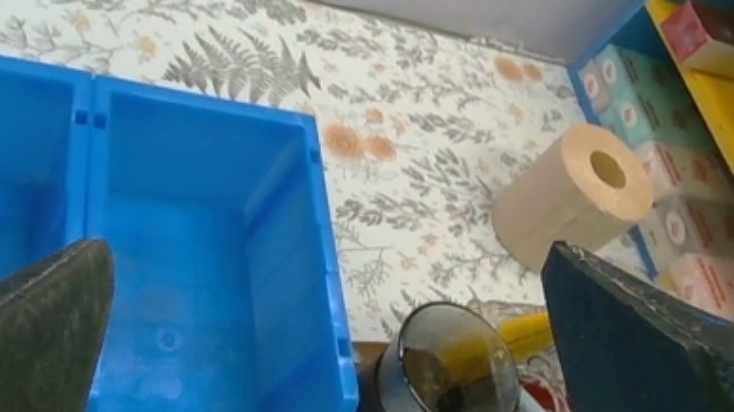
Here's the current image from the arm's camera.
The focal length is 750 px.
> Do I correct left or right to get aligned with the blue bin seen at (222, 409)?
left
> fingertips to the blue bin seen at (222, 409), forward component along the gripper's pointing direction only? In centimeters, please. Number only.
11.0
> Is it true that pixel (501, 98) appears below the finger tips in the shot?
no
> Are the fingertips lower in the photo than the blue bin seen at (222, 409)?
no
